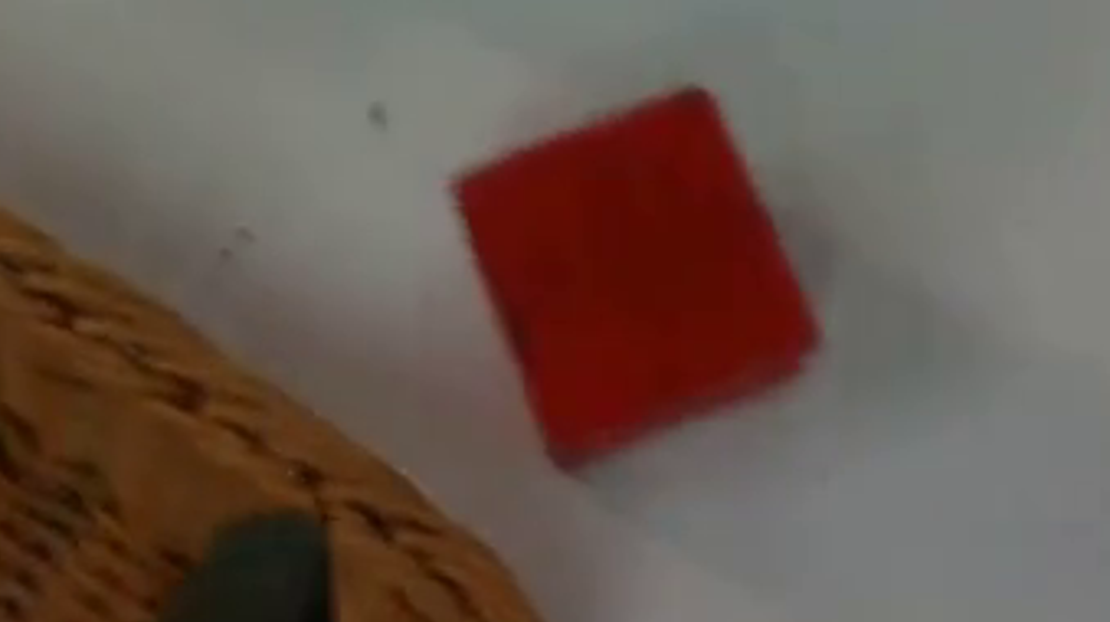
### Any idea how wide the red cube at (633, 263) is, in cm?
About 4.8 centimetres, judging by the image.

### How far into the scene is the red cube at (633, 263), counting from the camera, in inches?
About 13.2 inches.

